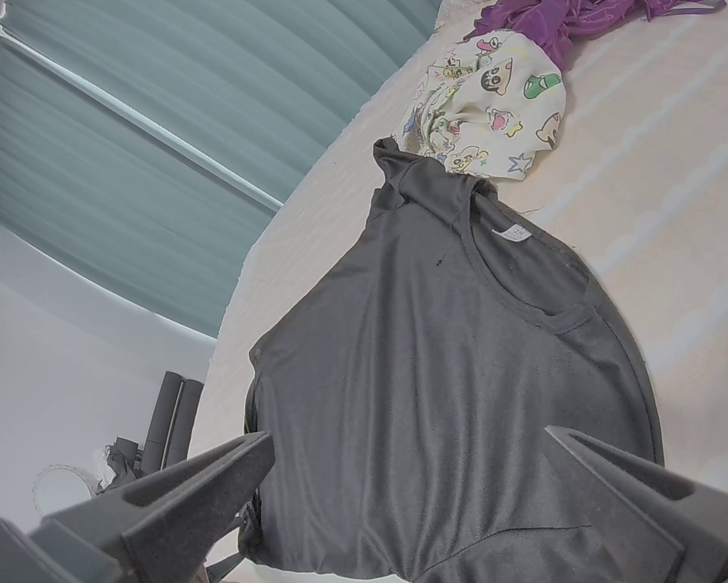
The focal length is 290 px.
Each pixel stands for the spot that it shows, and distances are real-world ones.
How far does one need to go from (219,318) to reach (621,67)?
2823 millimetres

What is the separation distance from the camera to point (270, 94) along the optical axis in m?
1.352

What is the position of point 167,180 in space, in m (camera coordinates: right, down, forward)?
(-1.248, -0.683, 1.606)

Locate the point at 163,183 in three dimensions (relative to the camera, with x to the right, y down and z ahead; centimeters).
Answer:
(-128.4, -66.8, 161.7)

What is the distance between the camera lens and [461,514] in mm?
168

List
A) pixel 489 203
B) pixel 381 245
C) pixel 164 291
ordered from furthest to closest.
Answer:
pixel 164 291
pixel 381 245
pixel 489 203

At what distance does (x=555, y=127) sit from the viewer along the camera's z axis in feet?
0.768

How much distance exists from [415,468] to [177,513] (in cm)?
21.1

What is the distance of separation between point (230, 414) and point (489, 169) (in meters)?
0.750

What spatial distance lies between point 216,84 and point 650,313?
186.0 centimetres

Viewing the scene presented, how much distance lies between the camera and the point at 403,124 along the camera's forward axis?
17.36 inches

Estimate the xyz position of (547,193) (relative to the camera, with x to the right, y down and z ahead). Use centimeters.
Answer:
(17.0, -9.3, 23.4)

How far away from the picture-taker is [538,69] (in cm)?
24.8

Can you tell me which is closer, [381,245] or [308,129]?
[381,245]

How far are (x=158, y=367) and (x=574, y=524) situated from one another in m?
2.866

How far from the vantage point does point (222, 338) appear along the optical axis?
1.183m

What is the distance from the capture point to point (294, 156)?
1603 millimetres

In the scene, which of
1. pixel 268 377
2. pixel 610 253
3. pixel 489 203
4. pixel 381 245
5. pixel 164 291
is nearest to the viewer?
pixel 610 253

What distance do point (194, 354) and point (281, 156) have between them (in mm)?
1926

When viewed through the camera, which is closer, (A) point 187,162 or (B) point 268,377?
(B) point 268,377

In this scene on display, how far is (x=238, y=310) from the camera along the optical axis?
113.7 centimetres

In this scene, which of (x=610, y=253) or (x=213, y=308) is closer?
(x=610, y=253)

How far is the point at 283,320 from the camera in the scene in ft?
1.997
